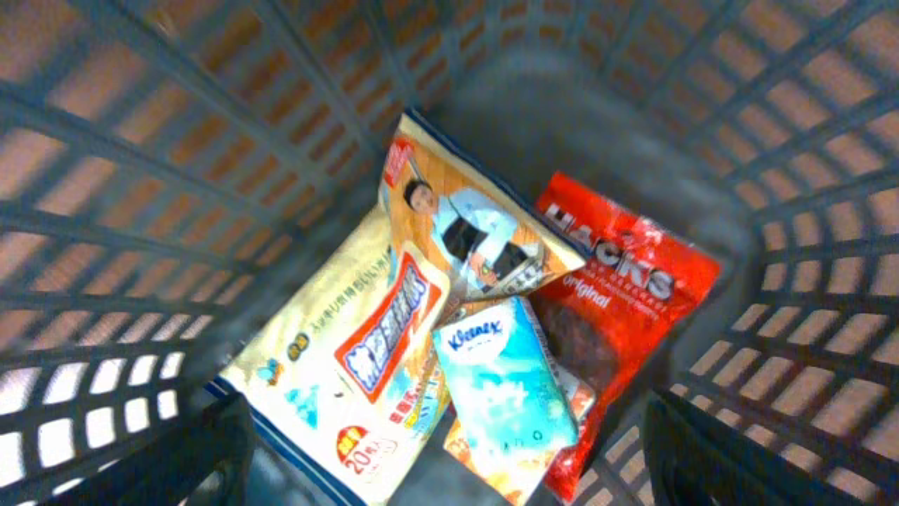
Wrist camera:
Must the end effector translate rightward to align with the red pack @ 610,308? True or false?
true
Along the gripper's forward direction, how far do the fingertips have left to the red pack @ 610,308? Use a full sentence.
The approach depth from the fingertips to the red pack @ 610,308 is about 5.9 inches.
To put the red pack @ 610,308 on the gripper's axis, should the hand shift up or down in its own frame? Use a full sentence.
In the tool frame, pointing straight at the red pack @ 610,308 requires the gripper to move down.
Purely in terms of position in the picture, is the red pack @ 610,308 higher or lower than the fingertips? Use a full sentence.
The red pack @ 610,308 is higher in the picture.
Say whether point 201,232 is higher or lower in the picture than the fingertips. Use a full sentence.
Point 201,232 is higher in the picture.
